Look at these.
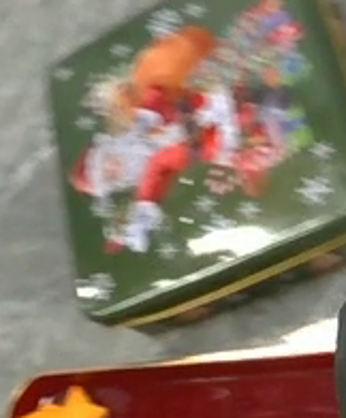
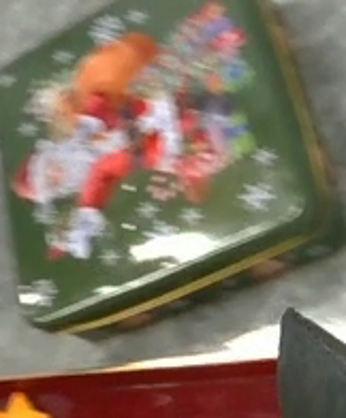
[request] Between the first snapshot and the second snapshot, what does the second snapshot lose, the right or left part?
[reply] left
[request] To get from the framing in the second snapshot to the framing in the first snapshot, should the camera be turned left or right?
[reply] left
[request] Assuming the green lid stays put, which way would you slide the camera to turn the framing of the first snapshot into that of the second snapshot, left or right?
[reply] right
